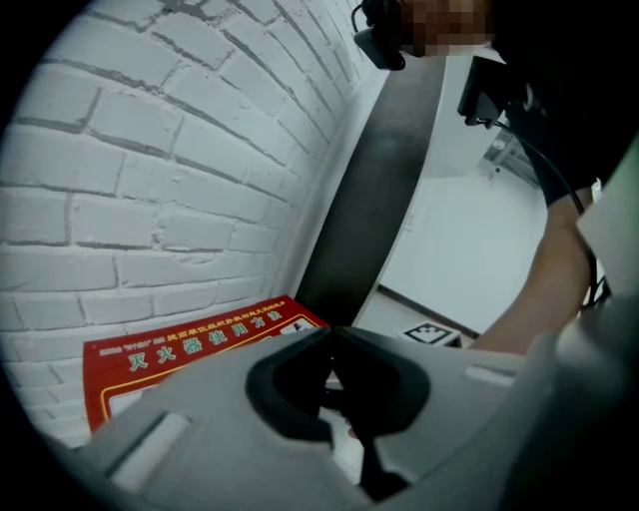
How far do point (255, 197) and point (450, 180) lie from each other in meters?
2.964

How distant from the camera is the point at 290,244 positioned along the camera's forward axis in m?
0.379

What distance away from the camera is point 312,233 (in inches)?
16.04

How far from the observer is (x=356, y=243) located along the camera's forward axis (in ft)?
1.212

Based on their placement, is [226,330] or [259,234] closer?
[226,330]

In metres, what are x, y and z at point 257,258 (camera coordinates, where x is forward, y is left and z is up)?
(0.311, 0.138, -0.009)

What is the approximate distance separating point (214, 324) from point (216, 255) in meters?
0.114

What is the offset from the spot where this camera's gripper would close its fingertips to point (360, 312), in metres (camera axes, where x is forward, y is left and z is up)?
(0.271, -0.099, -0.102)

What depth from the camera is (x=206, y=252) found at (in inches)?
8.30

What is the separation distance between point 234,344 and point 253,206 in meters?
0.226

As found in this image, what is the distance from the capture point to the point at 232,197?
0.212 metres

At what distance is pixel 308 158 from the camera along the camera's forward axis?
1.006 ft

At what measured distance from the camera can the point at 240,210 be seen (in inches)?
9.20

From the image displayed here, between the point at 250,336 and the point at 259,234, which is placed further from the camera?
the point at 259,234

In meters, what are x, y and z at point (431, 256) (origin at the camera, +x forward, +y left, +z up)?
(1.605, -1.359, -0.026)

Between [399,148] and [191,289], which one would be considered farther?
[399,148]

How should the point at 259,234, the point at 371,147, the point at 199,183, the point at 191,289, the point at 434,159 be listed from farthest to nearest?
1. the point at 434,159
2. the point at 371,147
3. the point at 259,234
4. the point at 191,289
5. the point at 199,183

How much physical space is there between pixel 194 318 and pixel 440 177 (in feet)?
10.366

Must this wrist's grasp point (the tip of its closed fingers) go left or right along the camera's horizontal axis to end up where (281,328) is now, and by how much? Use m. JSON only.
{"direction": "left", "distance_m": 0.073}

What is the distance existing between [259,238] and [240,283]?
0.353 feet

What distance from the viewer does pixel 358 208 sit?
0.369 metres

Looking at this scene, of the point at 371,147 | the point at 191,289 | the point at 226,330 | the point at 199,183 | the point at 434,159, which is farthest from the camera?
the point at 434,159

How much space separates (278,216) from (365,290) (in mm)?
271

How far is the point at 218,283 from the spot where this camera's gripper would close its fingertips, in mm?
246

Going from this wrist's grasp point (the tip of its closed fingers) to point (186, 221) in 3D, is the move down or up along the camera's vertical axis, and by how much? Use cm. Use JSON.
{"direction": "up", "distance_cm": 10.1}

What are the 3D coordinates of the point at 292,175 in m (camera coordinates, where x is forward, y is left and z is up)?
(0.294, 0.061, 0.169)

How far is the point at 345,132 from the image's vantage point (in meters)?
0.349
